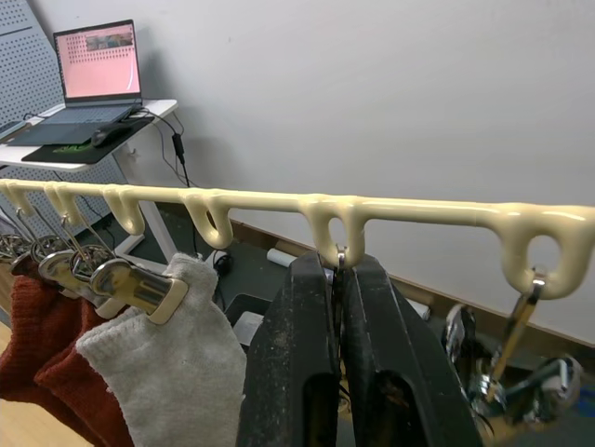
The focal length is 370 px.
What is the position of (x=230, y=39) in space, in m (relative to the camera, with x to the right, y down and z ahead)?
(-0.175, -0.463, 0.932)

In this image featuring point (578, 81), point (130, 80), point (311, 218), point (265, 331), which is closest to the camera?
point (265, 331)

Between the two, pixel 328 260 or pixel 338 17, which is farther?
pixel 338 17

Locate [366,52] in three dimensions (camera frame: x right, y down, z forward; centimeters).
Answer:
(14.5, -35.6, 77.4)

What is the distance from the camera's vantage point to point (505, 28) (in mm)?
626

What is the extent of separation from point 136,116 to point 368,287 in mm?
1093

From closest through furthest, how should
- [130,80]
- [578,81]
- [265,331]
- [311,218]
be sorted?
1. [265,331]
2. [311,218]
3. [578,81]
4. [130,80]

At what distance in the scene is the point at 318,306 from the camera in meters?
0.071

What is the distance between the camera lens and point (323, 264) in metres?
0.092

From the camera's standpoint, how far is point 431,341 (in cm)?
6.5

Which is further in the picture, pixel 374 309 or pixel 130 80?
pixel 130 80

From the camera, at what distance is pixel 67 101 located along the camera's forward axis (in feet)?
3.904

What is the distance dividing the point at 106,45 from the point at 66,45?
0.576ft

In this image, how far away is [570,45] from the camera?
59.2cm

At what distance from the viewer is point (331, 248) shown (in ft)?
0.295

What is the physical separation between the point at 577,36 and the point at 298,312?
0.749m

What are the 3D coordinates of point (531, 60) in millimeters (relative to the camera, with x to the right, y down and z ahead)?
(406, -279, 631)

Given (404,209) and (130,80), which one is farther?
(130,80)

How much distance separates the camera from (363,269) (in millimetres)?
82

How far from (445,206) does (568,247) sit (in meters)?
0.024

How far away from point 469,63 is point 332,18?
0.296 metres

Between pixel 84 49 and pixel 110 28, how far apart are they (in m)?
0.127

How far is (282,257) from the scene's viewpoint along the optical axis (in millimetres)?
1251
